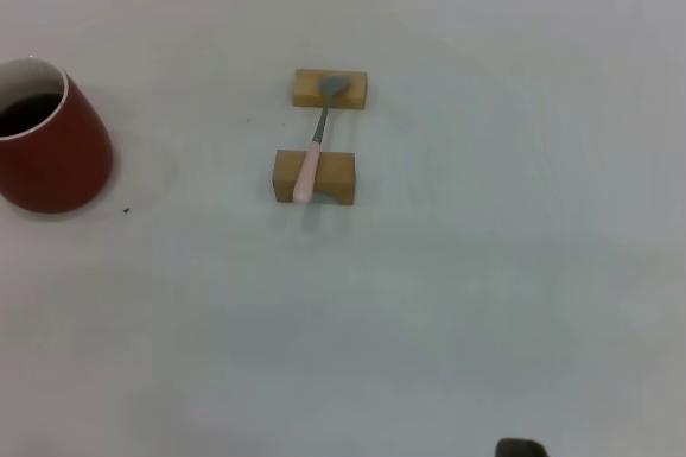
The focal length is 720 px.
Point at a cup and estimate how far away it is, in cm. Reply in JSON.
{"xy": [56, 151], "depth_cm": 50.6}
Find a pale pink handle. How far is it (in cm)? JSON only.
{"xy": [304, 184], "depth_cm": 52.9}
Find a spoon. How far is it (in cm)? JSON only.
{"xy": [330, 86], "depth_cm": 61.0}
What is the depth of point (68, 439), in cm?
47.5
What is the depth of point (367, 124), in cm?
60.4
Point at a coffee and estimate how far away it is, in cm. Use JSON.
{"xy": [30, 112], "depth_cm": 54.1}
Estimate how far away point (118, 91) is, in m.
0.62
